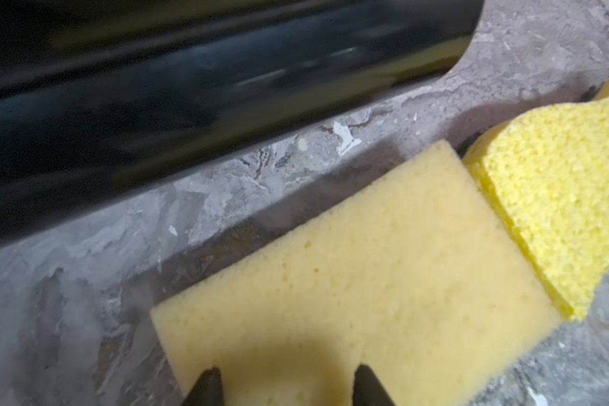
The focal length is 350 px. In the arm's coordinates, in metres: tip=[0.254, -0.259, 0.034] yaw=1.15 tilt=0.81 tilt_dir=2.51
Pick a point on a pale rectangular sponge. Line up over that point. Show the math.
Pale rectangular sponge: pixel (362, 270)
Going straight down, the gripper lands at: (285, 381)
Gap right in the picture ≈ 0.024 m
Gap up in the picture ≈ 0.028 m
Picture right, in the arm's axes = (cos(yaw), sin(yaw)) = (cos(1.15), sin(1.15)) = (0.408, 0.913)
Picture up, in the arm's axes = (-sin(yaw), cos(yaw)) = (-0.913, 0.408)
Move = gap right × picture right + gap up × picture up = 0.024 × (0.408, 0.913) + 0.028 × (-0.913, 0.408) = (-0.016, 0.033) m
New position = tip + move = (0.254, -0.259) + (-0.016, 0.033) = (0.238, -0.226) m
Length of the move = √((-0.016)² + 0.033²) = 0.037 m
Lined up already (within 0.02 m)? 0.037 ≥ 0.02, so no
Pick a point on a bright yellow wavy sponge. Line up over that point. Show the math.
Bright yellow wavy sponge: pixel (595, 184)
Going straight down, the gripper lands at: (285, 381)
Gap right in the picture ≈ 0.125 m
Gap up in the picture ≈ 0.061 m
Picture right, in the arm's axes = (cos(yaw), sin(yaw)) = (cos(1.15), sin(1.15)) = (0.408, 0.913)
Picture up, in the arm's axes = (-sin(yaw), cos(yaw)) = (-0.913, 0.408)
Move = gap right × picture right + gap up × picture up = 0.125 × (0.408, 0.913) + 0.061 × (-0.913, 0.408) = (-0.005, 0.139) m
New position = tip + move = (0.254, -0.259) + (-0.005, 0.139) = (0.249, -0.120) m
Length of the move = √((-0.005)² + 0.139²) = 0.139 m
Lined up already (within 0.02 m)? 0.139 ≥ 0.02, so no
